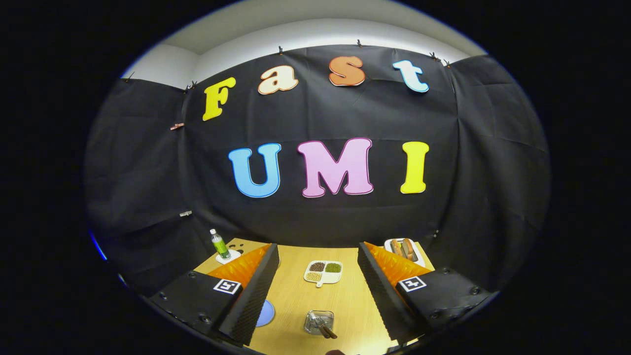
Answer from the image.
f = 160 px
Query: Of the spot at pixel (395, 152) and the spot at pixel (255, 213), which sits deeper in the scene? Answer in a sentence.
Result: Of the spot at pixel (395, 152) and the spot at pixel (255, 213), the one sitting further away is the spot at pixel (255, 213).
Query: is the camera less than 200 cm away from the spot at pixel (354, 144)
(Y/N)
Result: Y.
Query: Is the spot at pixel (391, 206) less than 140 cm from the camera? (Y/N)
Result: Y.
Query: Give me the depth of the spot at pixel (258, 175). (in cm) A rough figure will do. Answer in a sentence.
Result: Seen from the camera, the spot at pixel (258, 175) lies at a depth of 83 cm.
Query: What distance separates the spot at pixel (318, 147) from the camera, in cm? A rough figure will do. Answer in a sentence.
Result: Relative to the camera, the spot at pixel (318, 147) sits at a depth of 76 cm.
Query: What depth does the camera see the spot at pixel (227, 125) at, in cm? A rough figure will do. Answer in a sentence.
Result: The photo places the spot at pixel (227, 125) at a depth of 81 cm.
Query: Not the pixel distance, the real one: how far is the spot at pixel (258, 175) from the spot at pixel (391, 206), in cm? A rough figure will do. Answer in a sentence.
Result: The actual distance between the spot at pixel (258, 175) and the spot at pixel (391, 206) is close to 74 cm.
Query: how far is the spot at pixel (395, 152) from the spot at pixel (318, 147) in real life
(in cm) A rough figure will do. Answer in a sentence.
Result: The spot at pixel (318, 147) and the spot at pixel (395, 152) sit about 39 cm from each other.
